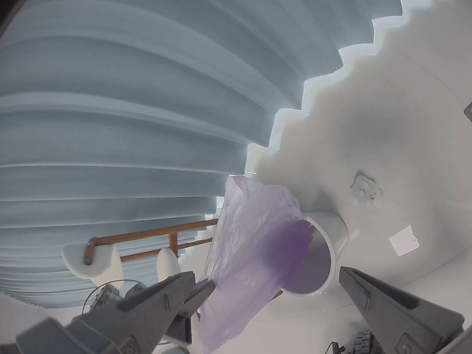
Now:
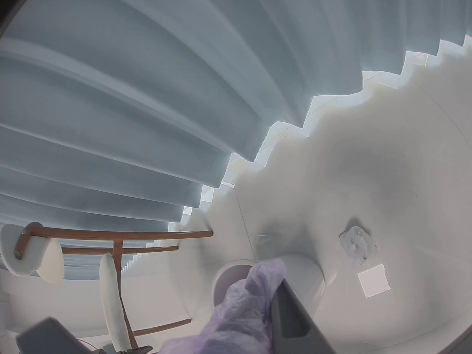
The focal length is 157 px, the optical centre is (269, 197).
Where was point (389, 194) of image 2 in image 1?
[383, 146]
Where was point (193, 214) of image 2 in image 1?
[224, 205]
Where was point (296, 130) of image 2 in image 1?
[297, 112]
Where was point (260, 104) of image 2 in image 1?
[263, 98]
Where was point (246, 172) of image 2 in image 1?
[264, 156]
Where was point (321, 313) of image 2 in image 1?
[349, 258]
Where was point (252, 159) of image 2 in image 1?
[267, 145]
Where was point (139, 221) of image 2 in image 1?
[180, 221]
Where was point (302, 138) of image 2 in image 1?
[304, 118]
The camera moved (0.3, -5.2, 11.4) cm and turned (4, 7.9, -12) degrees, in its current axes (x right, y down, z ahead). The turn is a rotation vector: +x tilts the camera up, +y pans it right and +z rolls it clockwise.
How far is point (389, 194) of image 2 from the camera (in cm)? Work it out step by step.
Same point in image 1: (383, 146)
Lens distortion: too large to triangulate
Estimated depth ~ 35.4 cm
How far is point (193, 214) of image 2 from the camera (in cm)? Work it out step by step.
Same point in image 1: (224, 205)
Lens distortion: too large to triangulate
Estimated depth ~ 77.2 cm
